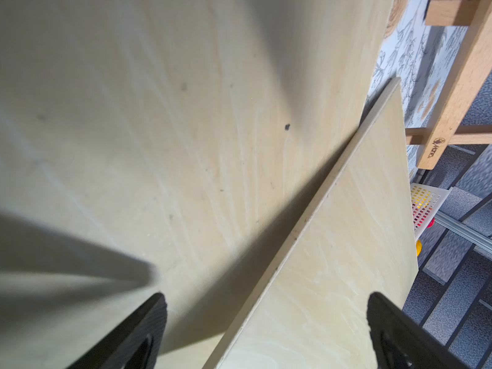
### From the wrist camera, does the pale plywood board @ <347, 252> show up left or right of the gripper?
Right.

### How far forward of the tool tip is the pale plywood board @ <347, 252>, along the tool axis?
About 8.3 cm.

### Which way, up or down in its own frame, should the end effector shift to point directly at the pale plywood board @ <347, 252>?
Down.

